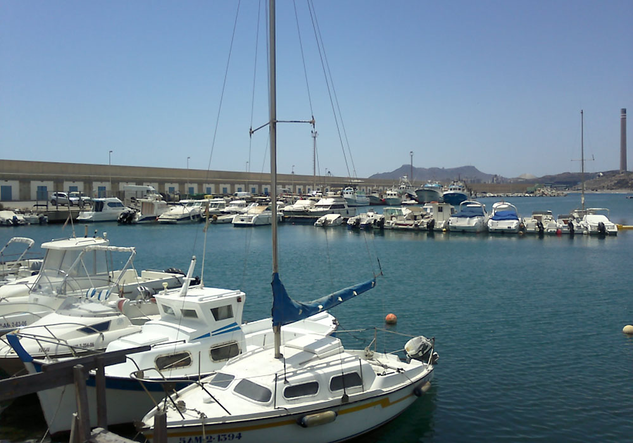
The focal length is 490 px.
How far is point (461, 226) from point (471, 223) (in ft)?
4.53

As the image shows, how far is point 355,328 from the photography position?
67.4 feet

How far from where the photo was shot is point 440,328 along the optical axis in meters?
20.6

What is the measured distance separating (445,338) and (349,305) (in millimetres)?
6358

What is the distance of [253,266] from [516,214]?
1598 inches

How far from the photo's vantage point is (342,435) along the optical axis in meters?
11.1

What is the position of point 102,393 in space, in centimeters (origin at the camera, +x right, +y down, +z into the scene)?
(-376, 303, 858)

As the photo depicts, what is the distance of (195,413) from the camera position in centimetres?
1004

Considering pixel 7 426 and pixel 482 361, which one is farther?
pixel 482 361

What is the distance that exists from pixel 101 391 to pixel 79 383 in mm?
608

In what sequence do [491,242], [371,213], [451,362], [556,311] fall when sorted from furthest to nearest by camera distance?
[371,213] > [491,242] > [556,311] > [451,362]

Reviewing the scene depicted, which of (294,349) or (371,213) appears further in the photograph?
(371,213)

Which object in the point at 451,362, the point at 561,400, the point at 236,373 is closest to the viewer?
the point at 236,373

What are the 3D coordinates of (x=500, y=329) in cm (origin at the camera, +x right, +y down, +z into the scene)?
(765, 449, 2036)

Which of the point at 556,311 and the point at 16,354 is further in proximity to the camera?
the point at 556,311

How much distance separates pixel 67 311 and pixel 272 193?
8112 mm

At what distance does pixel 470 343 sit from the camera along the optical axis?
18578 millimetres

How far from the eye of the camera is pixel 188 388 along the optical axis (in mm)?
11219

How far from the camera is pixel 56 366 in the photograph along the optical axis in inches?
317

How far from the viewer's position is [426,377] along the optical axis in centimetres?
1312

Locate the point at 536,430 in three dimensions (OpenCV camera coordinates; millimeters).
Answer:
(5562, 5274, 12367)

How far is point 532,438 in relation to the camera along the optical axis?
39.3 feet

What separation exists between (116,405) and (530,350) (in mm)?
13941
